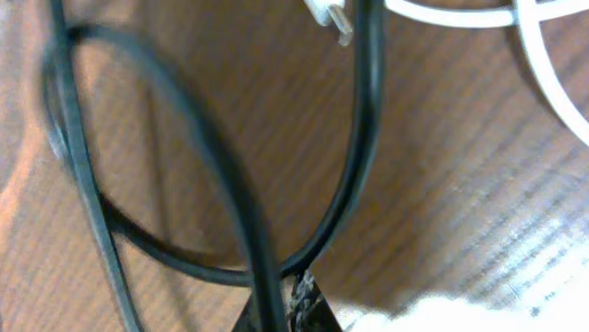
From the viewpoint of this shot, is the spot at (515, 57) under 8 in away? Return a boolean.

True

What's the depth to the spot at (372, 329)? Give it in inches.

4.1 in

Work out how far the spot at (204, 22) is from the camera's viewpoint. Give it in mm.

101 mm

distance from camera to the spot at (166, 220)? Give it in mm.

117 mm

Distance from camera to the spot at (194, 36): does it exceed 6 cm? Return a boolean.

True

